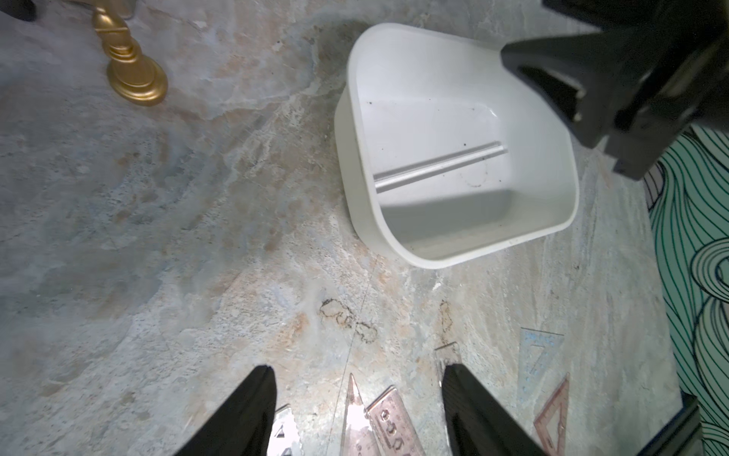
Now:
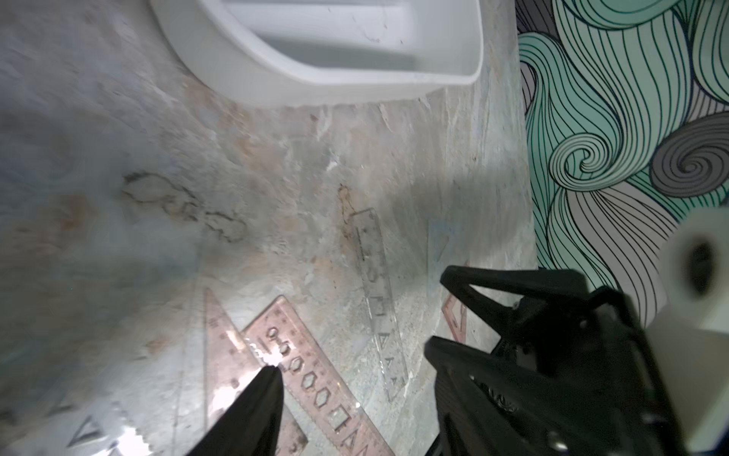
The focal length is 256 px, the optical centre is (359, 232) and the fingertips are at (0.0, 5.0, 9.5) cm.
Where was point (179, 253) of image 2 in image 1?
[340, 348]
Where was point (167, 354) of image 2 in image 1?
[326, 415]
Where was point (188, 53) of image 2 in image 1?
[359, 228]
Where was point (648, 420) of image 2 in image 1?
out of view
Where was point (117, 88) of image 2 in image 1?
[326, 253]
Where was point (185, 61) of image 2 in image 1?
[357, 232]
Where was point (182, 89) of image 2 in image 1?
[353, 248]
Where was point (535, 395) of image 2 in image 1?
out of view
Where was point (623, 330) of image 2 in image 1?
out of view
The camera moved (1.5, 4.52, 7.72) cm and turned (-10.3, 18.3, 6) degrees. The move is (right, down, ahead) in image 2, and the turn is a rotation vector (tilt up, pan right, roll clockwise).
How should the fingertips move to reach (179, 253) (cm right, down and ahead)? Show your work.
Match in image 1: (340, 348)
Lens distortion: small
Without the rotation = (340, 348) rotated by (10.3, -18.3, -6) degrees = (267, 307)
Disparity in x = 267 - 179 = 88 px
Pixels from centre = 267 - 359 = -92 px
Depth = (focal length × move right - pixels from centre × move ahead) / disparity = (256 × 1.5 - (-92) × 7.72) / 88 = (384 - (-710.24)) / 88 = 1094.24 / 88 = 12.4 cm
Right of the camera = (x - centre x) × depth / focal length = (179 - 359) × 12.4 / 256 = -8.7 cm
Down from the camera = (y - centre y) × depth / focal length = (253 - 232) × 12.4 / 256 = 1.0 cm
From the fingertips = (right, down, depth) - fingertips = (-8.7, 1.0, 12.4) - (0.0, 5.0, 9.5) = (-8.7, -4.0, 2.9) cm
If I closed now, would that point be between the fingertips? no
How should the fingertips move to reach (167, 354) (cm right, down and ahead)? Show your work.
Match in image 1: (326, 415)
Lens distortion: small
Without the rotation = (326, 415) rotated by (10.3, -18.3, -6) degrees = (262, 370)
Disparity in x = 262 - 167 = 95 px
Pixels from centre = 262 - 359 = -97 px
Depth = (focal length × move right - pixels from centre × move ahead) / disparity = (256 × 1.5 - (-97) × 7.72) / 95 = (384 - (-748.84)) / 95 = 1132.84 / 95 = 11.9 cm
Right of the camera ≈ -9.0 cm
Down from the camera ≈ 5.3 cm
From the fingertips = (right, down, depth) - fingertips = (-9.0, 5.3, 11.9) - (0.0, 5.0, 9.5) = (-9.0, 0.3, 2.4) cm
If I closed now, would that point be between the fingertips? no
